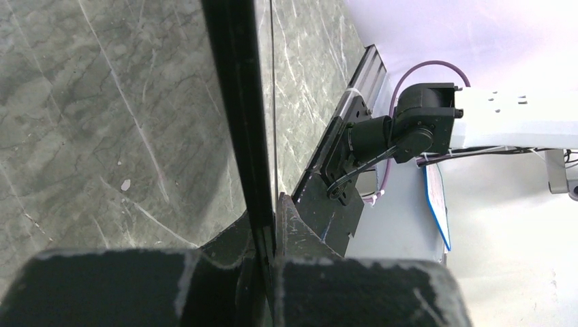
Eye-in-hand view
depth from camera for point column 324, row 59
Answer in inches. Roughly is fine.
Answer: Roughly 18 in.
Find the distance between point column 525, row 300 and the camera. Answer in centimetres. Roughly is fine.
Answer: Roughly 118 cm.
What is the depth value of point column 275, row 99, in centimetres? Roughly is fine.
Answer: Roughly 34 cm.
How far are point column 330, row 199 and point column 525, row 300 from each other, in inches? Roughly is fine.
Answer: Roughly 51 in.
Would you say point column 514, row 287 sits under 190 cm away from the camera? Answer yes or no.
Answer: Yes.
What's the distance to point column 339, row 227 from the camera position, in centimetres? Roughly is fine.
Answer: Roughly 39 cm.
